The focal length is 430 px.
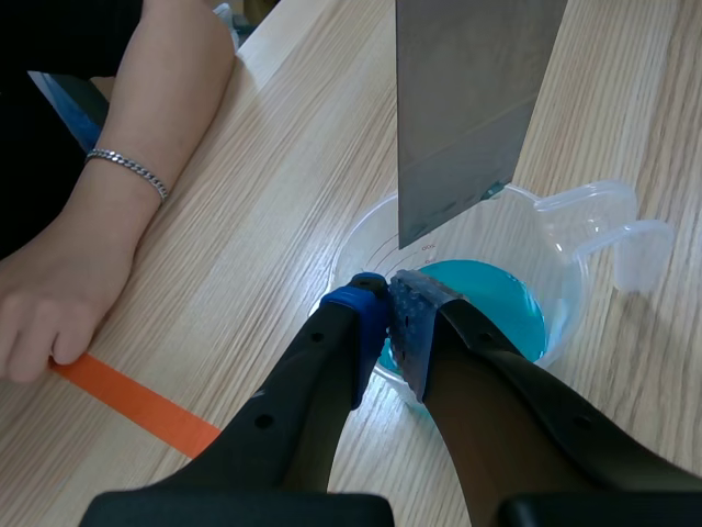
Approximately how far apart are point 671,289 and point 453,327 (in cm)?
19.4

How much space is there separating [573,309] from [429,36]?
0.105 m

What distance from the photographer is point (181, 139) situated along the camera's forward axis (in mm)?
364

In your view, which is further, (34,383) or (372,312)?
(34,383)

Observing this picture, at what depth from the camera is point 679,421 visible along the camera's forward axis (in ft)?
0.618

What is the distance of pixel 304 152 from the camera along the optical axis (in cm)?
34.9

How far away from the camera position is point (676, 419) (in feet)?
0.620

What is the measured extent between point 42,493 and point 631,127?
1.404 feet

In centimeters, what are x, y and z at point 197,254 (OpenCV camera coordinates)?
(-11.6, -1.4, 31.9)

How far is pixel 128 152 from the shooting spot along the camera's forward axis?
32.8 cm

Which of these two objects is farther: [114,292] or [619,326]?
[114,292]

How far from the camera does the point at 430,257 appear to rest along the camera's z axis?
0.219 meters

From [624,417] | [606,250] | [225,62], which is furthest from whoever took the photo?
[225,62]

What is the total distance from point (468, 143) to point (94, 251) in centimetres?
28.5

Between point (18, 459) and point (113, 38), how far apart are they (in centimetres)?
34.8

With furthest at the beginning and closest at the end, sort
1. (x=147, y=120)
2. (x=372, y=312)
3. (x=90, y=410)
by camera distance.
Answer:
(x=147, y=120) > (x=90, y=410) > (x=372, y=312)

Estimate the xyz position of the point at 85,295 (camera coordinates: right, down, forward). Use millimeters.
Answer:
(-178, 15, 283)

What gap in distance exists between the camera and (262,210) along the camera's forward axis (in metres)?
0.326

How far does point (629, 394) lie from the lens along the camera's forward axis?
0.199 meters

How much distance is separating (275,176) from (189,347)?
0.148 metres

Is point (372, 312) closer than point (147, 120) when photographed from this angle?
Yes

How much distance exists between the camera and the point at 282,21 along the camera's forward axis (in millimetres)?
475

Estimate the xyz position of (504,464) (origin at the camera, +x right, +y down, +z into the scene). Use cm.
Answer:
(2.6, 3.4, 7.5)
